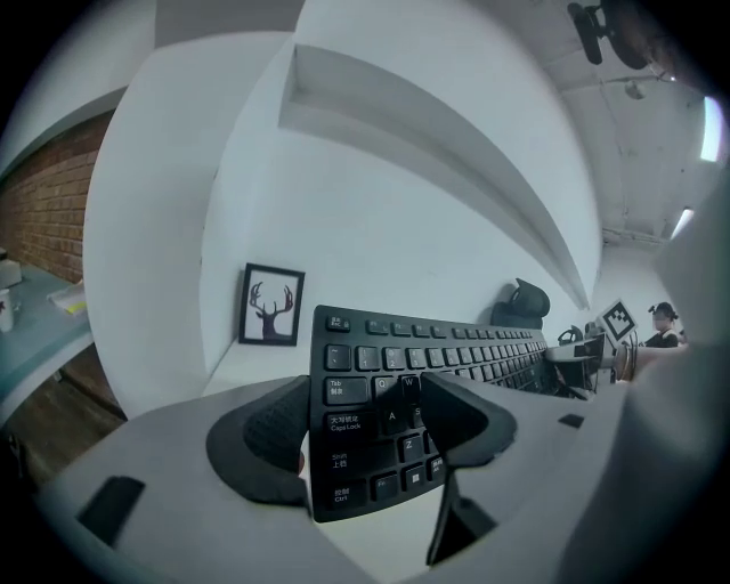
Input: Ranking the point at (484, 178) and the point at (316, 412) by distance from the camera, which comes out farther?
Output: point at (484, 178)
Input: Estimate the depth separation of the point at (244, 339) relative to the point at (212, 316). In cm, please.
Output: 9.8
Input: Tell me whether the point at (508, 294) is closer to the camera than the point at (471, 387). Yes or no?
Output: No.
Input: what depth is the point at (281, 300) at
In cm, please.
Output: 41.9
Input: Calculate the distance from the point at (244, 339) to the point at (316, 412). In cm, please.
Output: 39.9
